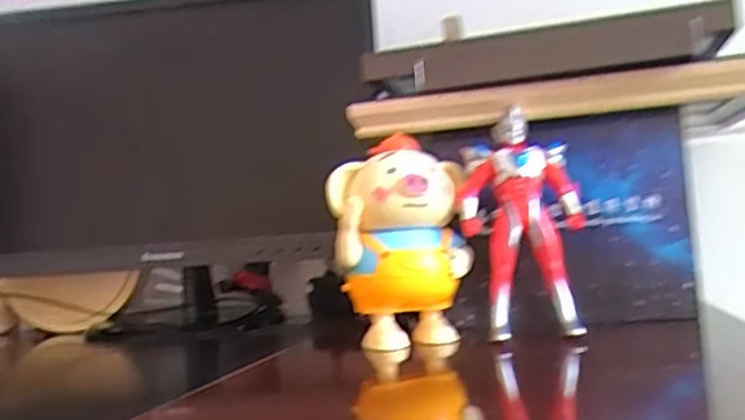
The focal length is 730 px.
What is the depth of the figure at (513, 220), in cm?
53.8
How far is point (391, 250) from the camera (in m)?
0.52
